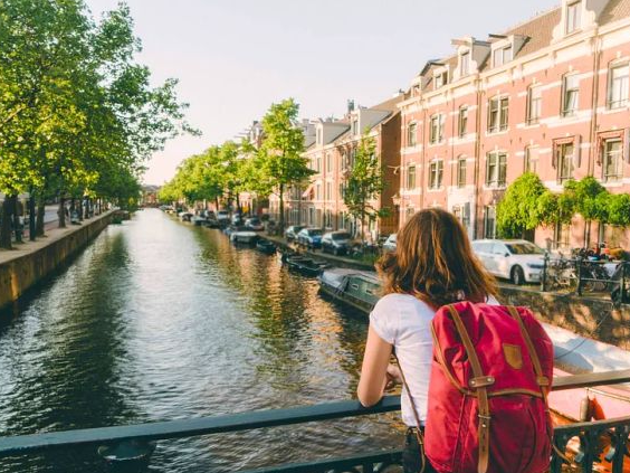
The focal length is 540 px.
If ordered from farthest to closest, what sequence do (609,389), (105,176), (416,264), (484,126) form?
(105,176) → (484,126) → (609,389) → (416,264)

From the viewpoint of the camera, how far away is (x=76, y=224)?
6300cm

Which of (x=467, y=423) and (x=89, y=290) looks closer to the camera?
(x=467, y=423)

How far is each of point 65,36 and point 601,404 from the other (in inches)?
886

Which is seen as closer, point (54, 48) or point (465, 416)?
point (465, 416)

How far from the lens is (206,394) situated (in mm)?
14511

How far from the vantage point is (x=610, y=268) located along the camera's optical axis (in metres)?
19.0

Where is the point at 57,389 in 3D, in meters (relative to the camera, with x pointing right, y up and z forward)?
(-6.80, -4.05, 14.35)

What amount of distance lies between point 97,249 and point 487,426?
52210mm

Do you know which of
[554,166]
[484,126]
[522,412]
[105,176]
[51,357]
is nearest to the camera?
[522,412]

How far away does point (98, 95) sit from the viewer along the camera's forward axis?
2330cm

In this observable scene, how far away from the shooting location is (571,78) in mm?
26489

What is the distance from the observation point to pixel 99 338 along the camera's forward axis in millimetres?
19342

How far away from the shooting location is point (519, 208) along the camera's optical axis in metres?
25.6

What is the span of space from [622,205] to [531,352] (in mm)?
23437

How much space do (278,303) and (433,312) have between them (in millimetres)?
23719

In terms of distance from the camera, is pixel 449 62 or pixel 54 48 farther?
pixel 449 62

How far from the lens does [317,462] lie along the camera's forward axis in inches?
93.9

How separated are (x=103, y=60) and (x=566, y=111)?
22138 millimetres

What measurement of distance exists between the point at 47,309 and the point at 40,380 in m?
9.66

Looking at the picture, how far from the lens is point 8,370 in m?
15.6

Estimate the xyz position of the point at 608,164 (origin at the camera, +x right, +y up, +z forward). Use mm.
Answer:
(13388, 3259, 24578)

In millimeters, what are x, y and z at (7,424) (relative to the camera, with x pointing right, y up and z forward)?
(-6943, -4238, 12265)
